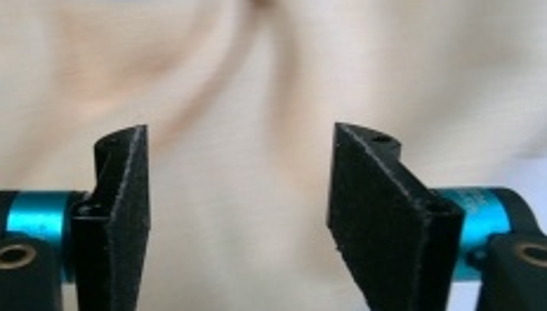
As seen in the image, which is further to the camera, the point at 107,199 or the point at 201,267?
the point at 201,267

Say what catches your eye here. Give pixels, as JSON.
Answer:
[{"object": "towel", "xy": [43, 123]}]

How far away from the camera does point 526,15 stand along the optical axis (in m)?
0.257

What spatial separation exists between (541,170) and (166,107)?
163 mm

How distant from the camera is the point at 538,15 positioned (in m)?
0.255

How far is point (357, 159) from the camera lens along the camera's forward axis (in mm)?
99

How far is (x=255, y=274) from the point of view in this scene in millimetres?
189

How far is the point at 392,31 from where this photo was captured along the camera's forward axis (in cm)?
28.0

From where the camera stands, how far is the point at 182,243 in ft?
0.632

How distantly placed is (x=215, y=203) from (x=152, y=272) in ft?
0.127

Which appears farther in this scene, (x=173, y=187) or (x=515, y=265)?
(x=173, y=187)

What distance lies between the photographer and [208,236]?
0.196 metres

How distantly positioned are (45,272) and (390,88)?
0.222 m

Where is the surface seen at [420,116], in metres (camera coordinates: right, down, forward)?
(0.065, -0.018, 0.247)

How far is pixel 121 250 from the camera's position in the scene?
0.074 meters

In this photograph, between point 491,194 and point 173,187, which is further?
point 173,187

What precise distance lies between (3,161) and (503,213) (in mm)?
168

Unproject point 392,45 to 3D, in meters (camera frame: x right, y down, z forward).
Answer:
(0.059, -0.056, 0.275)
